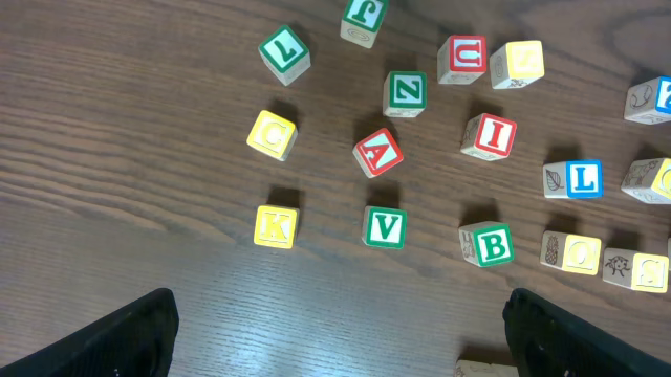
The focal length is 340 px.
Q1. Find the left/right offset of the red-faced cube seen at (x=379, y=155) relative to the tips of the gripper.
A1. right: 3.3 cm

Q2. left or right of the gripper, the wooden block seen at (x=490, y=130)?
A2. right

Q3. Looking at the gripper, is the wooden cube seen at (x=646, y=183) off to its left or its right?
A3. right

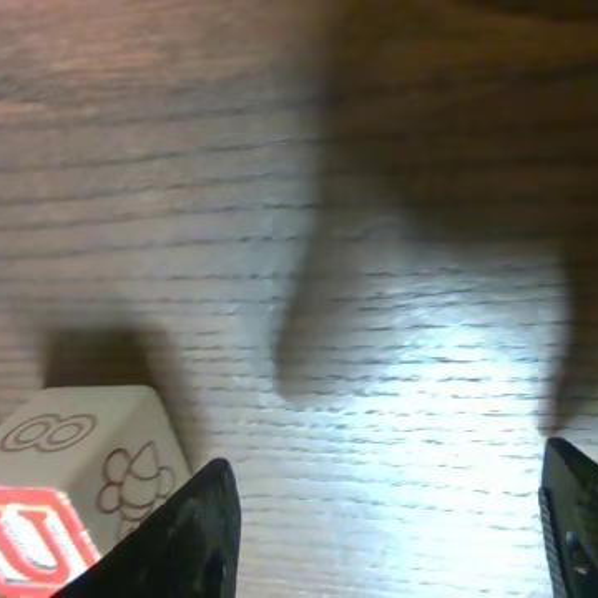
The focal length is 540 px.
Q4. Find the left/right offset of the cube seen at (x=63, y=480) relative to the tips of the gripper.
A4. left: 5.4 cm

